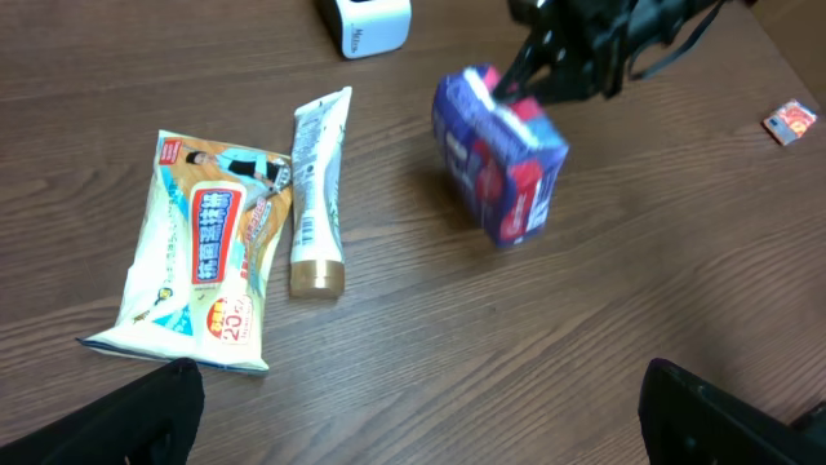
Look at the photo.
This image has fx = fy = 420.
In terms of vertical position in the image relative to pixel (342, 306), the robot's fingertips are further down.
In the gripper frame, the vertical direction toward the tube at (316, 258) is down.
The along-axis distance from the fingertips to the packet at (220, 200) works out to 0.265 meters.
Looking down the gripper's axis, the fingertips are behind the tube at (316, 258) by 0.242 meters.
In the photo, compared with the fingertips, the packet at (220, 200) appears higher.
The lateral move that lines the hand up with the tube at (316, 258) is 0.083 meters left.
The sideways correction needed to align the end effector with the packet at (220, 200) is 0.167 meters left.
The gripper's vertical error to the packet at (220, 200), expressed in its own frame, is 0.061 meters down.
